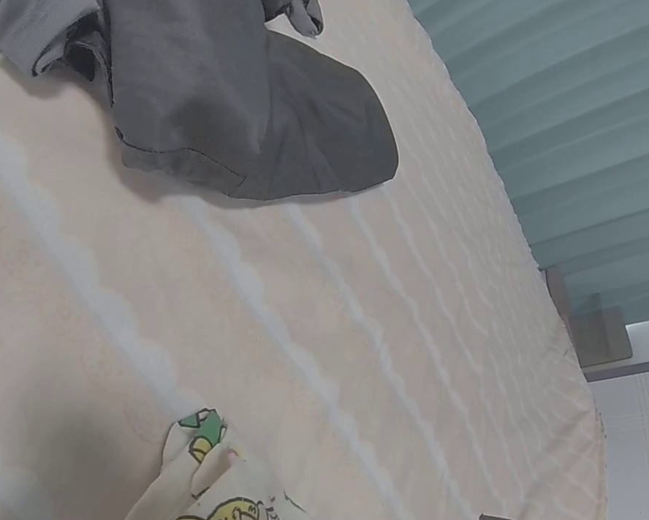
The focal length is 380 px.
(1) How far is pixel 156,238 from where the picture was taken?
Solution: About 7.1 inches.
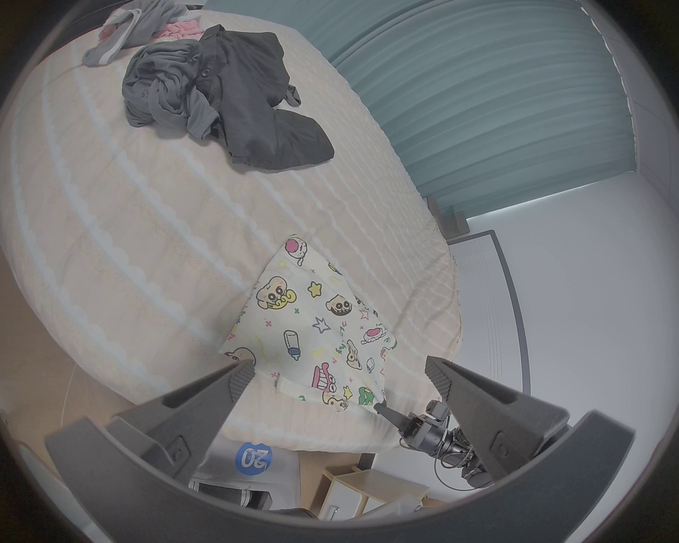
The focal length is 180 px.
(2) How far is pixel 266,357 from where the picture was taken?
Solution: About 7.9 inches.
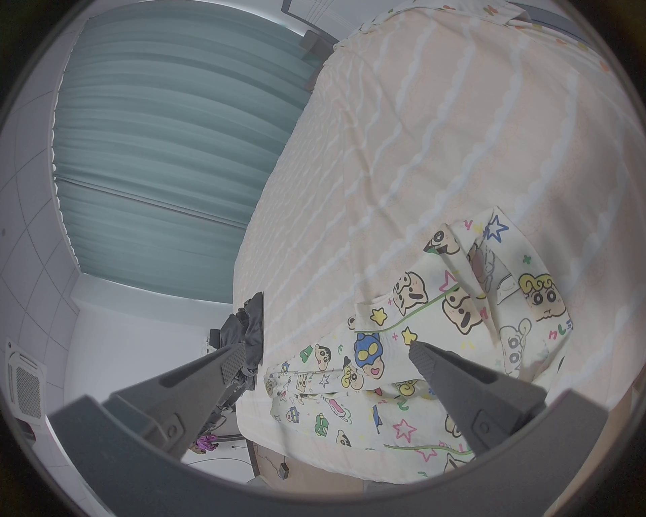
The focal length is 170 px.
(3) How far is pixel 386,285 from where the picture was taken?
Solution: About 9.0 inches.
